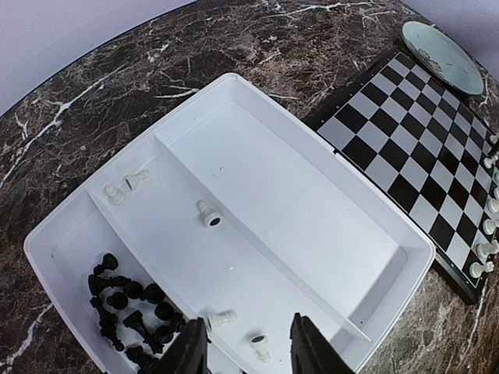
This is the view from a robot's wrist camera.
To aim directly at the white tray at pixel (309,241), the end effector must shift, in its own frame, down.
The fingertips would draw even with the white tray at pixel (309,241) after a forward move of 132 millimetres.
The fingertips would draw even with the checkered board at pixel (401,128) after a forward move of 221 millimetres.
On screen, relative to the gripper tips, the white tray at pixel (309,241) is higher.
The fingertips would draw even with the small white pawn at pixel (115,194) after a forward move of 144 millimetres.
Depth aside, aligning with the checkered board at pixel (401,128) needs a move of 186 millimetres right and 40 millimetres up.
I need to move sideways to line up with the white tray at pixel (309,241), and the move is 56 millimetres right.
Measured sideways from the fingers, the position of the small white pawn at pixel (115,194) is 122 millimetres left.
